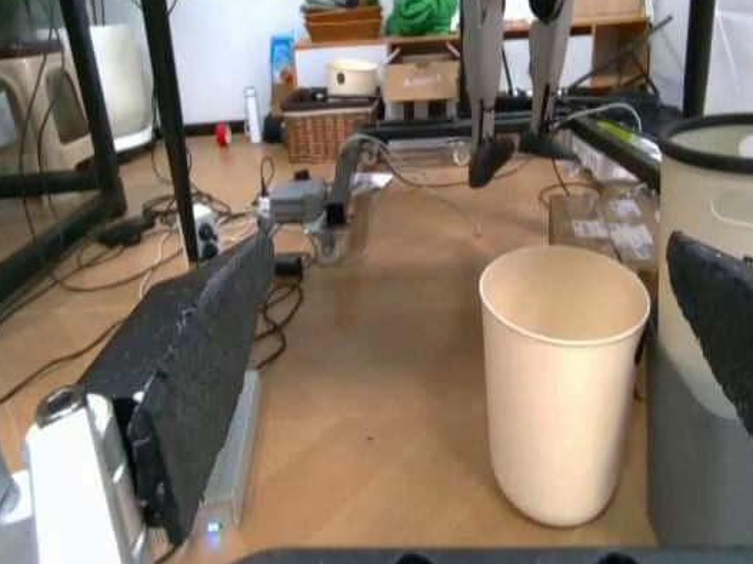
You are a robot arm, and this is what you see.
estimated width of the cream round bin at column 562, row 380 (m)	0.19
